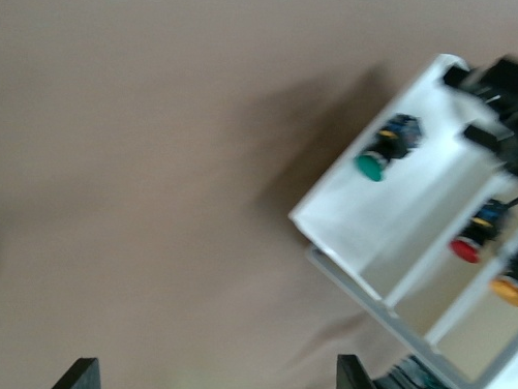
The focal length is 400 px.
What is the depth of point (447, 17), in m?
0.53
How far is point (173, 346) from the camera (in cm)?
57.9
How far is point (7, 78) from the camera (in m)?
0.35
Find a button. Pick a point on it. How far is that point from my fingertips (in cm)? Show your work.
Where the fingertips would meet: at (221, 365), depth ≈ 16.4 cm
Button: at (382, 149), depth ≈ 45.7 cm
Ahead = object depth - fingertip depth = 45.7 - 16.4 = 29.3 cm
Right of the fingertips ≈ 16.6 cm
Down from the fingertips ≈ -13.5 cm
Distance = √(ahead² + right² + down²) = √(29.3² + 16.6² + (-13.5)²) = 36.3 cm
